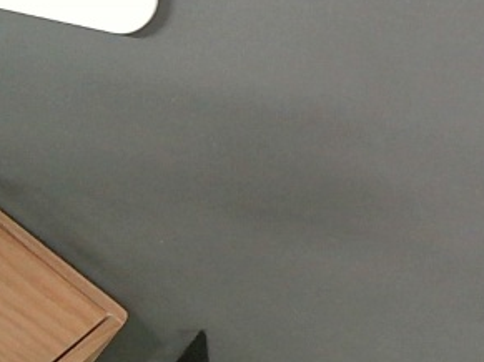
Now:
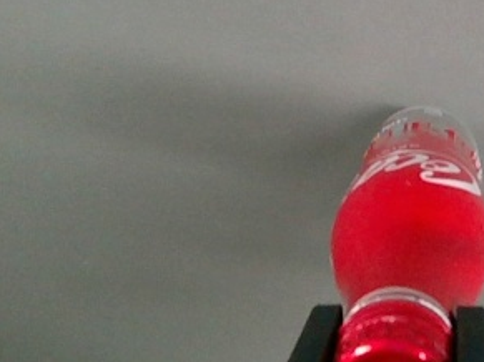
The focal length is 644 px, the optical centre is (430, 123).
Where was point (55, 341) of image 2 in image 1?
out of view
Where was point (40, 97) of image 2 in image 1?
[364, 251]
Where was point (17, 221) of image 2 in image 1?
[338, 325]
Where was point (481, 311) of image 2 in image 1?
on the gripper
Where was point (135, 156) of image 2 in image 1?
[419, 287]
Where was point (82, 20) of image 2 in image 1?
[396, 207]
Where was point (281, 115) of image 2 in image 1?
out of view
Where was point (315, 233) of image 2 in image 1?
out of view
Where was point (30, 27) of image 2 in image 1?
[364, 211]
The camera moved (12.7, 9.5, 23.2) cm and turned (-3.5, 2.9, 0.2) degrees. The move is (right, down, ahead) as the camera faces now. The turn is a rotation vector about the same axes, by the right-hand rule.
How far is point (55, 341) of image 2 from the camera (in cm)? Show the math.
Same point in image 1: out of view, so can't triangulate
Estimated depth ~ 39.7 cm
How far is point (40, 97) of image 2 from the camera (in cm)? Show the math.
Same point in image 1: (364, 251)
Lens distortion: small
Corrected for the turn = (364, 251) rotated by (3.5, -2.9, -0.2) degrees = (332, 212)
Parallax in x = 332 - 40 = 292 px
Pixels from centre = 332 - 430 = -98 px
Depth = (focal length * move right - pixels from centre * move ahead) / parallax = (644 * 12.7 - (-98) * 23.2) / 292 = (8178.8 - (-2273.6)) / 292 = 10452.4 / 292 = 35.8 cm
